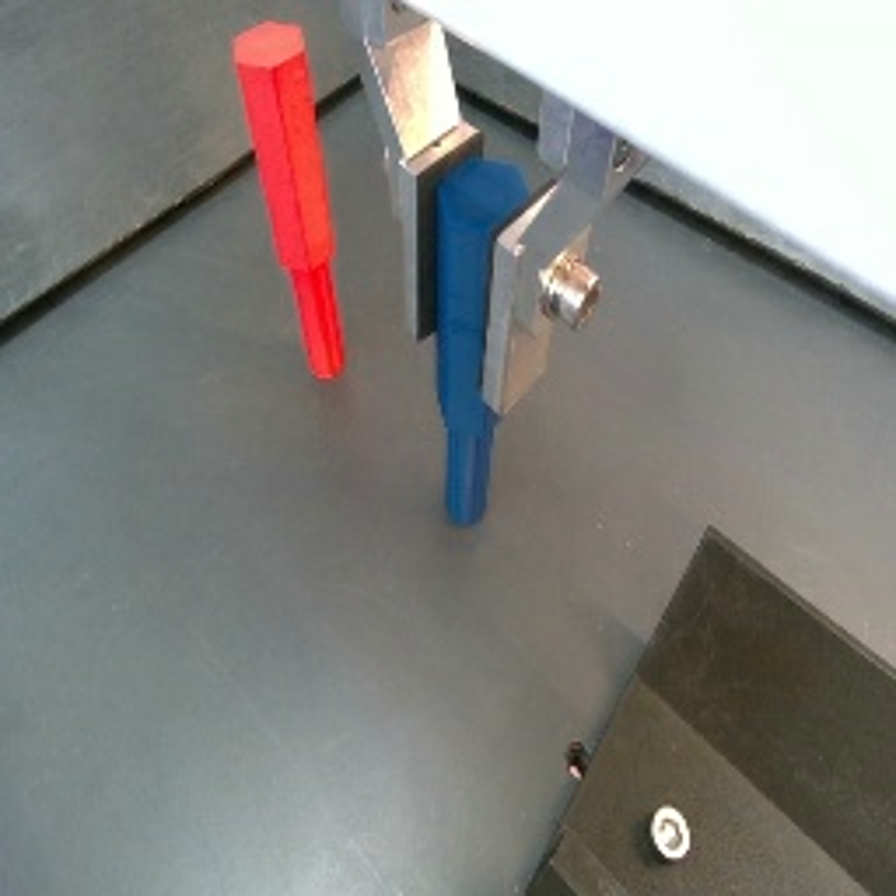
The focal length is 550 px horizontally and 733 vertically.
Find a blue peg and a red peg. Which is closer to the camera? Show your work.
Blue peg: at (467, 334), depth ≈ 14.1 cm
Red peg: at (292, 201), depth ≈ 17.8 cm
Depths: 14.1 < 17.8
Answer: blue peg
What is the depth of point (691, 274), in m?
0.26
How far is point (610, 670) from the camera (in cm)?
17.4
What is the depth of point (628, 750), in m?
0.16
